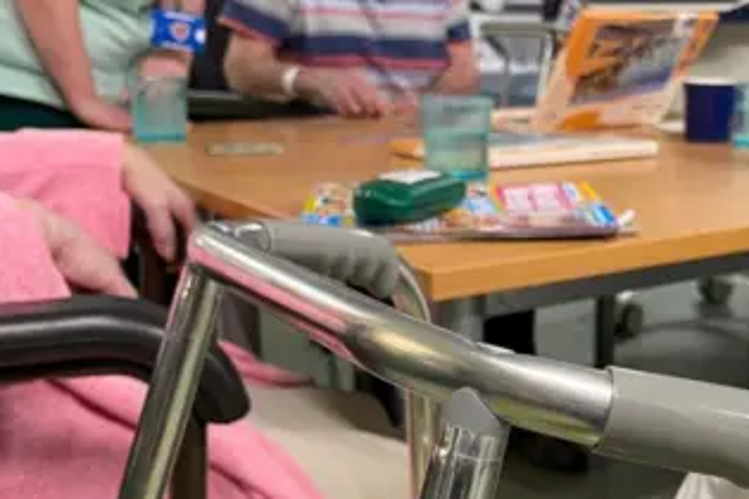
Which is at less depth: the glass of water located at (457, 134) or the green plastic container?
The green plastic container
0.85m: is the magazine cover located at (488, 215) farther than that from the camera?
Yes
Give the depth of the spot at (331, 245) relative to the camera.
1.20m
